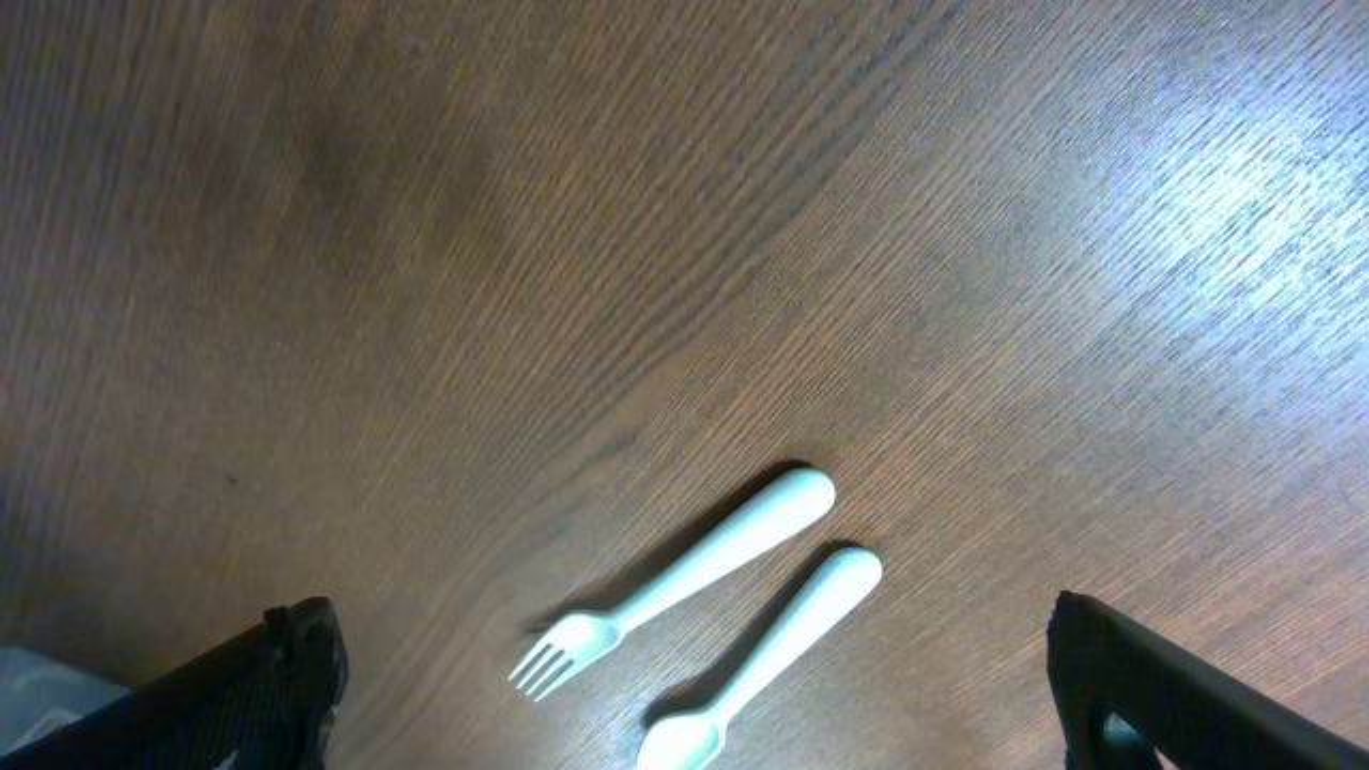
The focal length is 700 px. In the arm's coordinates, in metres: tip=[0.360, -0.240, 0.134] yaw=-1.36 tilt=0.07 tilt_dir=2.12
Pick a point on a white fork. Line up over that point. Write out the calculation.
White fork: at (792, 503)
Where the gripper would land: (708, 300)
Error right in the image ≈ 0.030 m
Error up in the image ≈ -0.073 m
Image right, in the arm's axes = (cos(yaw), sin(yaw)) = (cos(-1.36), sin(-1.36)) = (0.209, -0.978)
Image up, in the arm's axes = (-sin(yaw), cos(yaw)) = (0.978, 0.209)
Move = error right * image right + error up * image up = 0.030 * (0.209, -0.978) + (-0.073) * (0.978, 0.209) = (-0.065, -0.045) m
Target = tip + move = (0.360, -0.240) + (-0.065, -0.045) = (0.295, -0.285) m
Length of the move = sqrt((-0.065)^2 + (-0.045)^2) = 0.079 m
Lined up already (within 0.02 m)? 0.079 >= 0.02, so no
